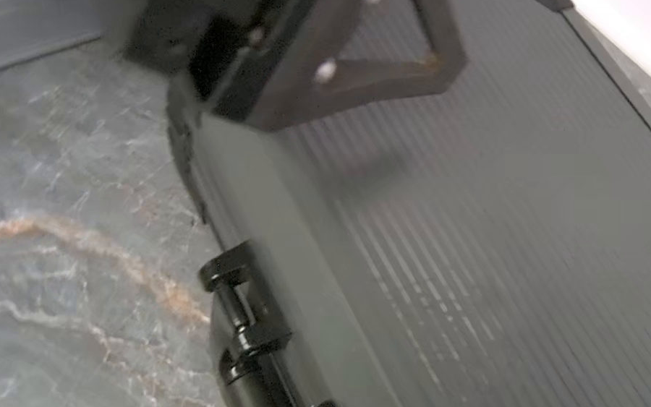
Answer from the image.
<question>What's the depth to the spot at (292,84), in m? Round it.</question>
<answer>0.12 m.</answer>
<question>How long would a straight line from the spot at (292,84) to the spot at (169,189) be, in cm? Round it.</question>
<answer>17 cm.</answer>
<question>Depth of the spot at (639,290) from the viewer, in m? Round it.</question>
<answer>0.16 m.</answer>
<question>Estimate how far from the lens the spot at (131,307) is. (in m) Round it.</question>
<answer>0.24 m.</answer>
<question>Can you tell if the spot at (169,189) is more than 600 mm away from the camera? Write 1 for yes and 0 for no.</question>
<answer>0</answer>
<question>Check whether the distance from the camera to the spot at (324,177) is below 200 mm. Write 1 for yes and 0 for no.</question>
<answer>1</answer>
